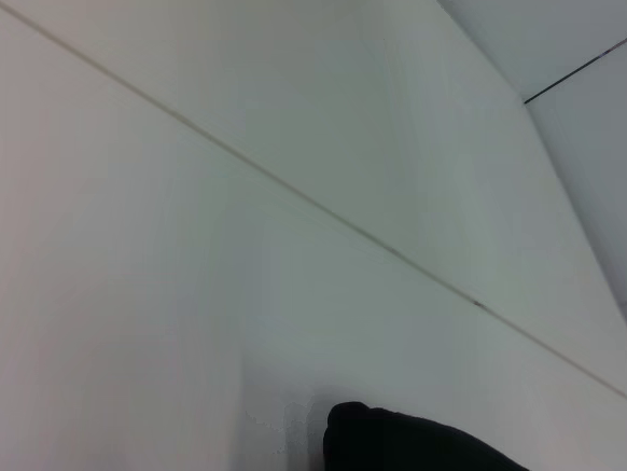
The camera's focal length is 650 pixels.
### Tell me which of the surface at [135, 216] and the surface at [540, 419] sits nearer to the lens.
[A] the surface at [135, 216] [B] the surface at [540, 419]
A

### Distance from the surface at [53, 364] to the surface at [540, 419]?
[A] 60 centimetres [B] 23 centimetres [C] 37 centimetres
C

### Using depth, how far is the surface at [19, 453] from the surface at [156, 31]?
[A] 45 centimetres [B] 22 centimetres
B

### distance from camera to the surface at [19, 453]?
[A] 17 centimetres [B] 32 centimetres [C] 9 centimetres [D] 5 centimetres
A

